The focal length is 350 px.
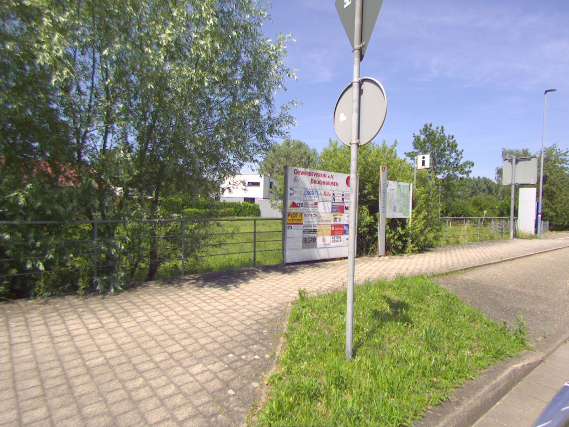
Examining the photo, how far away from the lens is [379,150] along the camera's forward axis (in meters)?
11.4

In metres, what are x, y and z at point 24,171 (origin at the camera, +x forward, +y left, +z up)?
(5.15, 3.72, 0.58)

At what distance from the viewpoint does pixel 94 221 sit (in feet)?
17.8

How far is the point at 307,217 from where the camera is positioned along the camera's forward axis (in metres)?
8.05

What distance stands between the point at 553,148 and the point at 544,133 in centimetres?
2317

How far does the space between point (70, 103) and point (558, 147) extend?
45.3 metres

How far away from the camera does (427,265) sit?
8357mm

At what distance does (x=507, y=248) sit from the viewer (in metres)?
12.4

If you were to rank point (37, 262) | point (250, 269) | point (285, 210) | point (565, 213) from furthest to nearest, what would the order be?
point (565, 213), point (250, 269), point (285, 210), point (37, 262)

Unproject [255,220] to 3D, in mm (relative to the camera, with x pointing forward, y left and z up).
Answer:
(7650, 611, -144)

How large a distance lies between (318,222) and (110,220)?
4.45 metres

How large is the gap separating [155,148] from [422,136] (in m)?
49.3

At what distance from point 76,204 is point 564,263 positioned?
39.6ft

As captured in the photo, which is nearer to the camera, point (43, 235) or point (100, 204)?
point (43, 235)

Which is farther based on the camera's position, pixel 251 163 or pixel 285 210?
pixel 251 163

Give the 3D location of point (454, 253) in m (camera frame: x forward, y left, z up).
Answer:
(10.36, -5.05, -1.15)

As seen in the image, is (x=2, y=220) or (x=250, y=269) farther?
(x=250, y=269)

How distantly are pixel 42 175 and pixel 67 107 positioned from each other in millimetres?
1052

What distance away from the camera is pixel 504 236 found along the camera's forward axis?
16.4 metres

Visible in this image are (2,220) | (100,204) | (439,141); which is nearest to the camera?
(2,220)

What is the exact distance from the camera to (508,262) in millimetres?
9470

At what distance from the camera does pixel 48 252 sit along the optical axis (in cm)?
487

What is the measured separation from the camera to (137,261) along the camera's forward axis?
587 centimetres
